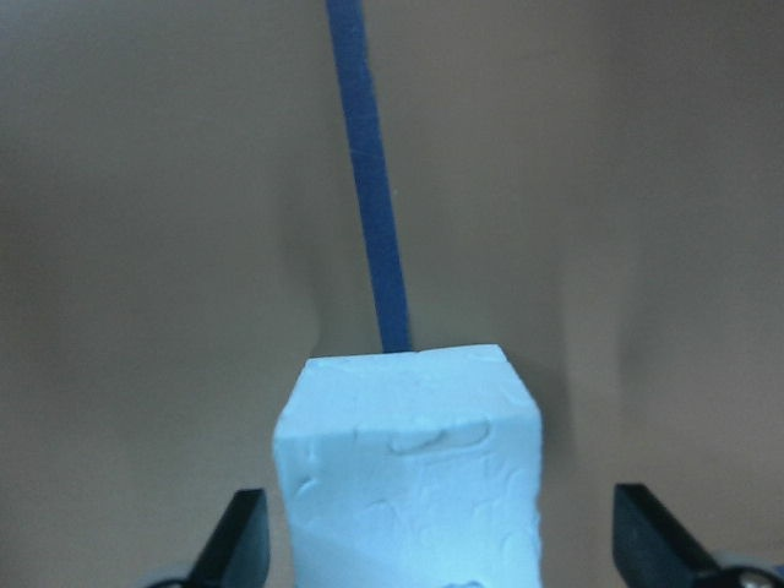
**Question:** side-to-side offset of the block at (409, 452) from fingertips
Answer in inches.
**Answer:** 0.3 inches to the left

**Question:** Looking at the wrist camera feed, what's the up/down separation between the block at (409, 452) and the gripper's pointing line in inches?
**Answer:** 1.1 inches up

